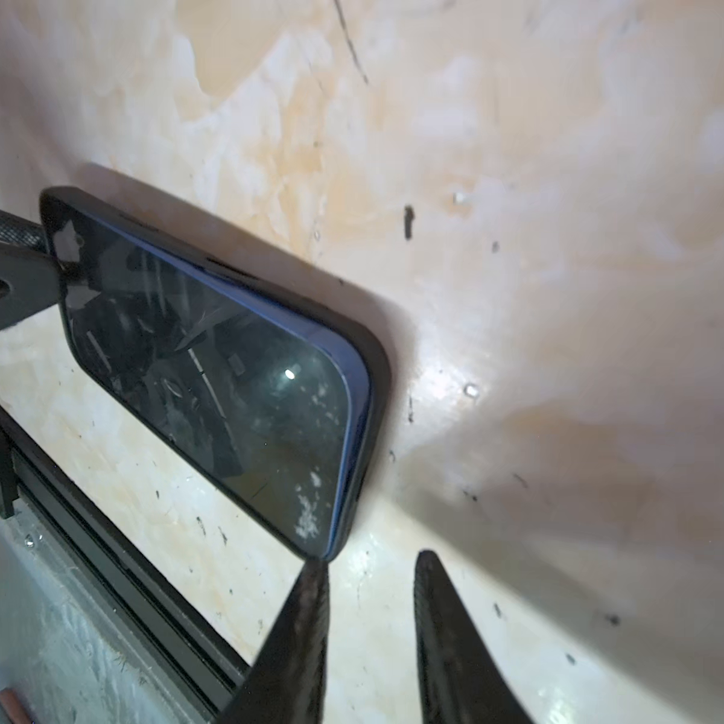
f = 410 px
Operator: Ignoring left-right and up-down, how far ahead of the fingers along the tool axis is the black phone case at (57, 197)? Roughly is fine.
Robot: Something like 4 inches.
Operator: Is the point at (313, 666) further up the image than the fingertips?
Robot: Nope.
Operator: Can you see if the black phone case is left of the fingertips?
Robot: Yep
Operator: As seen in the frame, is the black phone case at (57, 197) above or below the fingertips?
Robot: The black phone case at (57, 197) appears above the fingertips in the frame.
